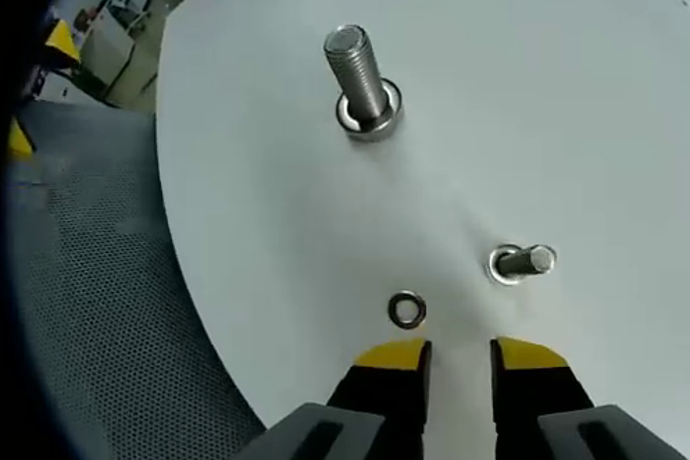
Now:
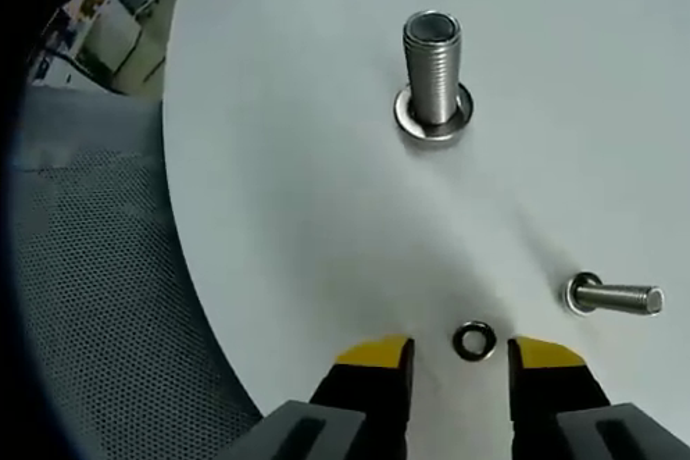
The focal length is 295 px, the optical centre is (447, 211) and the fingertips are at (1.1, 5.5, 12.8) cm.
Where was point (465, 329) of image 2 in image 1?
[397, 299]
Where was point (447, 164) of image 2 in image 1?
[383, 155]
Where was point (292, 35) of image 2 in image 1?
[263, 47]
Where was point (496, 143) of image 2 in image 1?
[428, 134]
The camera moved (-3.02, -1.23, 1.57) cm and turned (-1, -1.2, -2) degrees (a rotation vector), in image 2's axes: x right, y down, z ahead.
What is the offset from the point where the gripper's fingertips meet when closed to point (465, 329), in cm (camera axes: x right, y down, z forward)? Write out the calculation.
In image 1: (397, 299)
Lens distortion: small
Without the rotation = (397, 299) rotated by (1, 1.2, 2) degrees = (401, 291)
Shift in x = 401 − 465 = -64 px
Pixels from centre = 401 − 447 = -46 px
Depth = (focal length × move right − pixels from centre × move ahead) / shift = (295 × (-3.02) − (-46) × 1.57) / (-64) = (-890.9 − (-72.22)) / (-64) = -818.68 / (-64) = 12.8 cm
Right of the camera ≈ 0.8 cm
Down from the camera ≈ 5.5 cm
Offset = (right, down, depth) − fingertips = (0.8, 5.5, 12.8) − (1.1, 5.5, 12.8) = (-0.3, 0.0, 0.0) cm
Is that point where the fingertips would close? yes
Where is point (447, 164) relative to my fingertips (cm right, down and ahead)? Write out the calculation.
In image 1: (383, 155)
Lens distortion: small
Without the rotation = (383, 155) rotated by (1, 1.2, 2) degrees = (391, 148)
Shift in x = 391 − 447 = -56 px
Pixels from centre = 391 − 447 = -56 px
Depth = (focal length × move right − pixels from centre × move ahead) / shift = (295 × (-3.02) − (-56) × 1.57) / (-56) = (-890.9 − (-87.92)) / (-56) = -802.98 / (-56) = 14.3 cm
Right of the camera = (x − centre x) × depth / focal length = (447 − 447) × 14.3 / 295 = 0.0 cm
Down from the camera = (y − centre y) × depth / focal length = (164 − 211) × 14.3 / 295 = -2.3 cm
Offset = (right, down, depth) − fingertips = (0.0, -2.3, 14.3) − (1.1, 5.5, 12.8) = (-1.1, -7.8, 1.5) cm
Is that point where the fingertips would close? no
